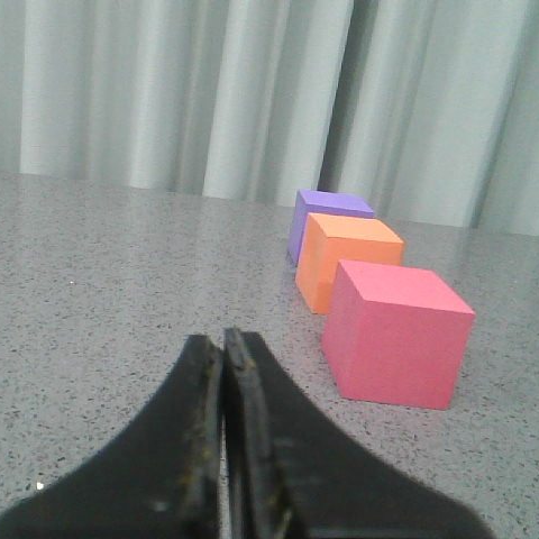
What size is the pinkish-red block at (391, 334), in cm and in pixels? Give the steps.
Actual size: about 8.0 cm
Edge pixels: (326, 325), (465, 345)
Size in pixels = sqrt((465 - 326)^2 + (345 - 325)^2) = 140 px
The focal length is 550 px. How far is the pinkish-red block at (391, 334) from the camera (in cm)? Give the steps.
Depth = focal length * actual size / size in pixels = 550 * 8.0 / 140 = 31.4 cm
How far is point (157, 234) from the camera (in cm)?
53.6
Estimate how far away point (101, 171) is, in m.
0.724
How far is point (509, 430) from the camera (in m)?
0.300
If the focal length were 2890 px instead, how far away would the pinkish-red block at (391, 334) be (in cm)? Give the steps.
Depth = focal length * actual size / size in pixels = 2890 * 8.0 / 140 = 165.1 cm
